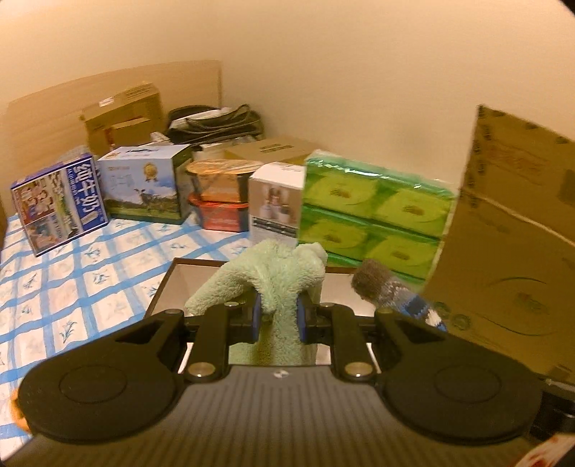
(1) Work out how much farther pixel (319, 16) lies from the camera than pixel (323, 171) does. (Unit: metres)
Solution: Pixel (319, 16) sits 0.445 metres further back.
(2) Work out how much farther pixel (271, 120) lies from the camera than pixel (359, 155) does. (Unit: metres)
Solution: Pixel (271, 120) sits 0.293 metres further back.
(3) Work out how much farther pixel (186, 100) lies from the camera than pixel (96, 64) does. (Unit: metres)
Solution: Pixel (186, 100) sits 0.458 metres further back.
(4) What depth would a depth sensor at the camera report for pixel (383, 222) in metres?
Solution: Roughly 0.441 metres from the viewpoint.
